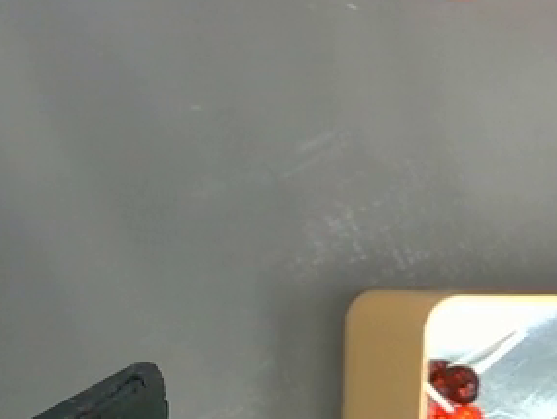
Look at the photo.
Q: Which one's further back, the surface at <515, 412> or the surface at <123, 151>? Use a full sentence.
A: In this photo, of the surface at <515, 412> and the surface at <123, 151>, the more distant one is the surface at <515, 412>.
Q: Need depth of the surface at <252, 293> from the camera. Use a full sentence.
A: The camera's distance to the surface at <252, 293> comes out to 24.5 cm.
Q: Need depth of the surface at <382, 271> from the camera. Use a full sentence.
A: From the lens, the surface at <382, 271> is about 26.2 cm away.
Q: how far away is the surface at <528, 406> from the surface at <382, 271>
Use a full sentence.
A: Measured in 3D, the distance from the surface at <382, 271> to the surface at <528, 406> is 8.4 cm.
Q: Determine the distance from the surface at <515, 412> to the surface at <252, 293>. Use a full sentence.
A: distance from the surface at <515, 412> to the surface at <252, 293> is roughly 11.7 cm
